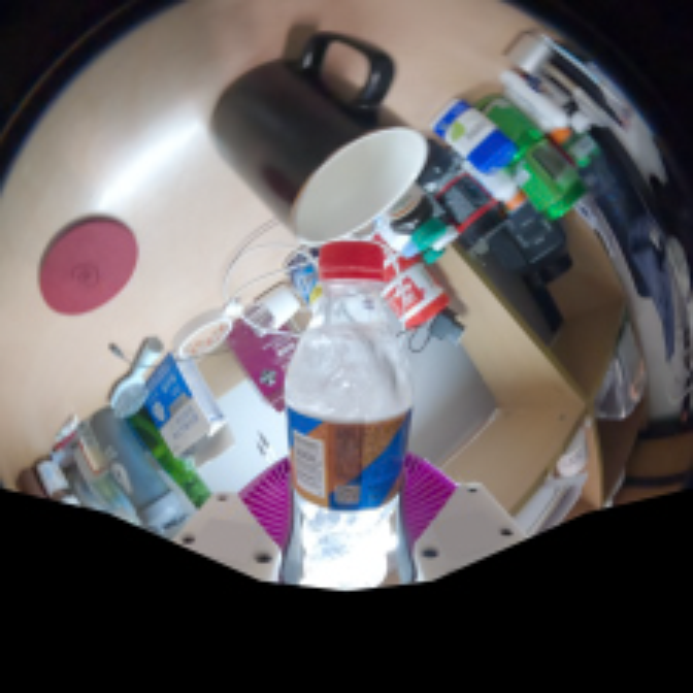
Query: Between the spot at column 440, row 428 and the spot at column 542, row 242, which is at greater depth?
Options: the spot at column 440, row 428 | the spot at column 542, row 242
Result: the spot at column 440, row 428
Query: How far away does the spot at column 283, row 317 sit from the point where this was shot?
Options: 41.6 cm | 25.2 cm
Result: 41.6 cm
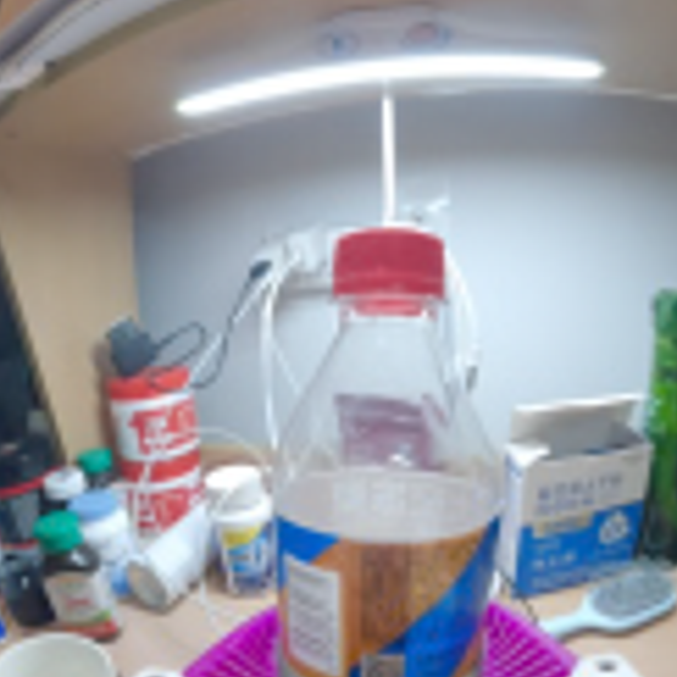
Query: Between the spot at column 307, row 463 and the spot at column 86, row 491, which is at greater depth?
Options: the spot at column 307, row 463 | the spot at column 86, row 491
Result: the spot at column 86, row 491
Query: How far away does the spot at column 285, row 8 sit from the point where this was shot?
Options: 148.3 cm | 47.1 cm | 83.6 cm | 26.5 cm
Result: 26.5 cm
